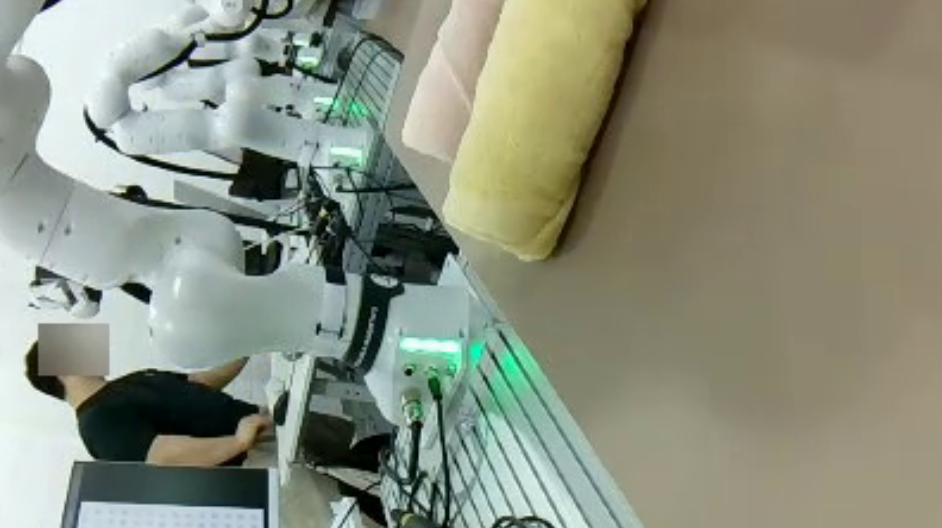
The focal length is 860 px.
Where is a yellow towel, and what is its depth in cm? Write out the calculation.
Location: (555, 82)
Opposite edges: (487, 61), (610, 105)
Size in pixels = √((610 - 487)² + (105 - 61)²) = 131 px
Physical size ≈ 8.1 cm
Distance = focal length × physical size / size in pixels = 860 × 8.1 / 131 = 53.2 cm
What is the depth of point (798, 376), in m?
0.327
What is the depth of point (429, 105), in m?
0.675
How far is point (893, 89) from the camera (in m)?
0.300
